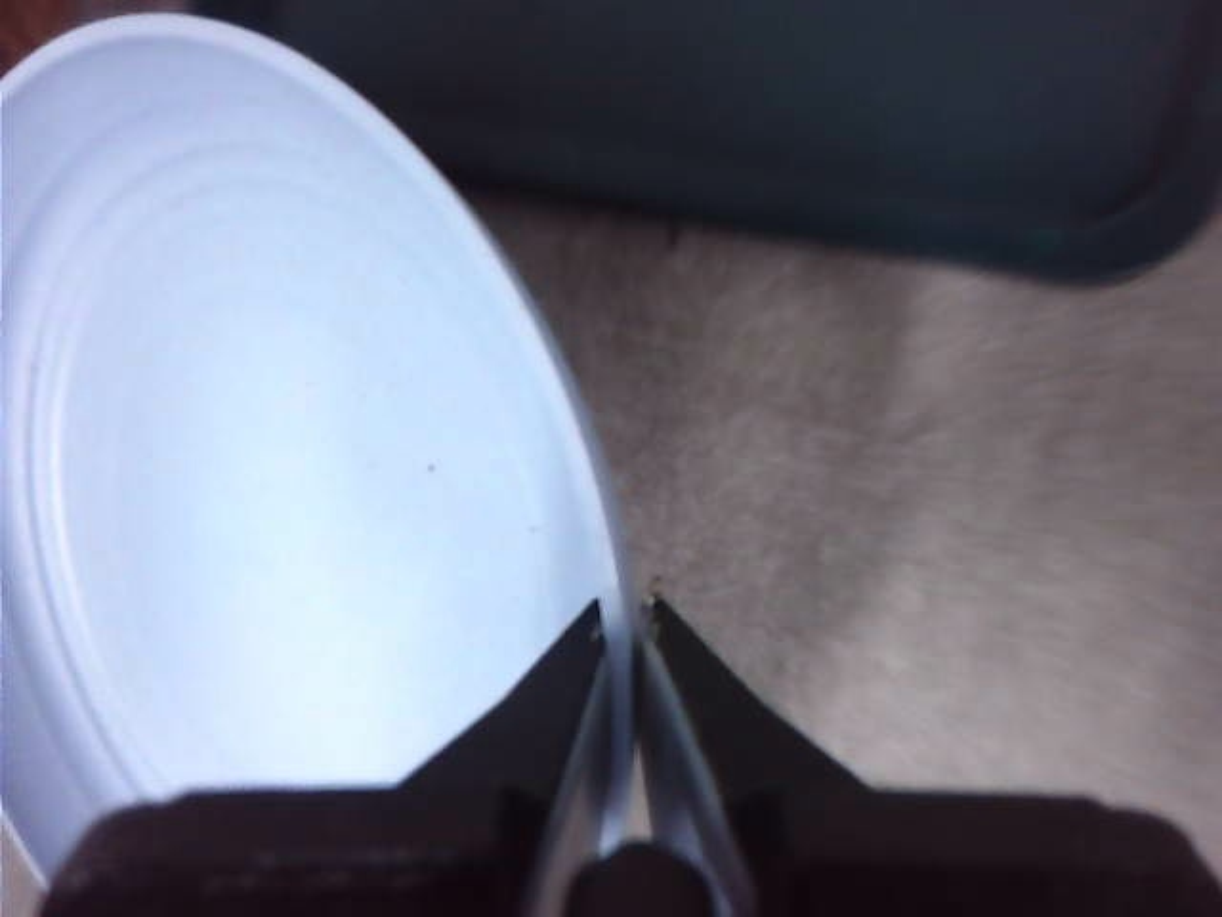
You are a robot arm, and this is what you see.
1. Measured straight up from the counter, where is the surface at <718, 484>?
0.0 cm
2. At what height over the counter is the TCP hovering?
8.8 cm
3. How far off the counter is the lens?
20.6 cm
